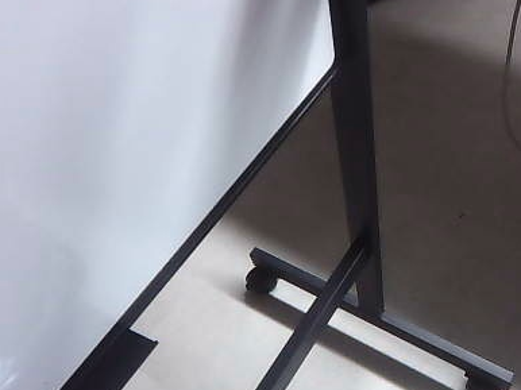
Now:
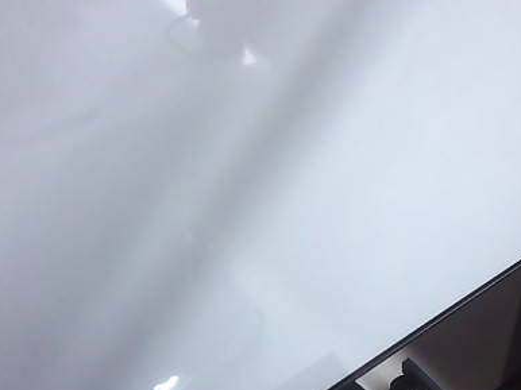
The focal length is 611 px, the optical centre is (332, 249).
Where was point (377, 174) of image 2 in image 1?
out of view
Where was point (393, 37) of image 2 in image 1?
out of view
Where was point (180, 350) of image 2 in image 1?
out of view
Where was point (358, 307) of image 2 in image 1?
[63, 236]
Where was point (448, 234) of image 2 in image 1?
[172, 81]
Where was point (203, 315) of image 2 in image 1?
out of view
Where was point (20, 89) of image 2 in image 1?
out of view
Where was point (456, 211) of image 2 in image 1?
[166, 40]
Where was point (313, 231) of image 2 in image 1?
out of view
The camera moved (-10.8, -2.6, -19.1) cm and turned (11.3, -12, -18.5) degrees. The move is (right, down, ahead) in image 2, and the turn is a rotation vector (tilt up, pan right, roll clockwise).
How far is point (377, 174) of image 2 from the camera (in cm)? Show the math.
Match in image 1: out of view, so can't triangulate
Depth ≈ 48.5 cm
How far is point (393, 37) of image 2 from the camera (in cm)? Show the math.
Match in image 1: out of view, so can't triangulate
Depth ≈ 41.3 cm
